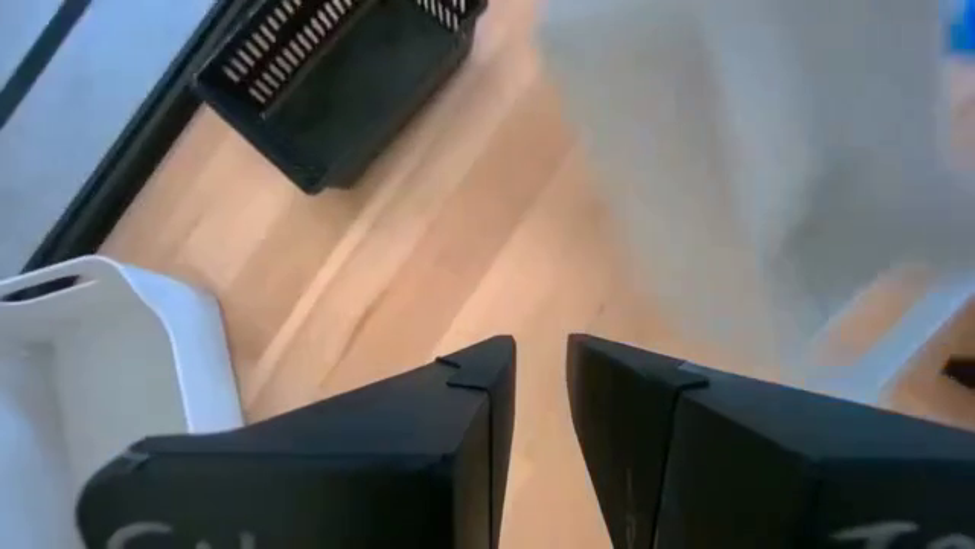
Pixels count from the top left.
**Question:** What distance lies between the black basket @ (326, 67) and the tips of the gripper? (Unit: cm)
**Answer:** 31.6 centimetres.

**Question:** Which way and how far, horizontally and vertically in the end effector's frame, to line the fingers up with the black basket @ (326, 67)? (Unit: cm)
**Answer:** Left by 12.7 centimetres, up by 7.8 centimetres.

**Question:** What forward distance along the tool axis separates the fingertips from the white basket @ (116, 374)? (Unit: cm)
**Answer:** 18.1 centimetres.

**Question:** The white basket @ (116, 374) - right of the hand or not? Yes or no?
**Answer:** No.

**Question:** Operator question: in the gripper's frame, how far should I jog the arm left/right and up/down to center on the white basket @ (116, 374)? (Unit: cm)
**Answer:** Left by 25.6 centimetres, down by 11.1 centimetres.

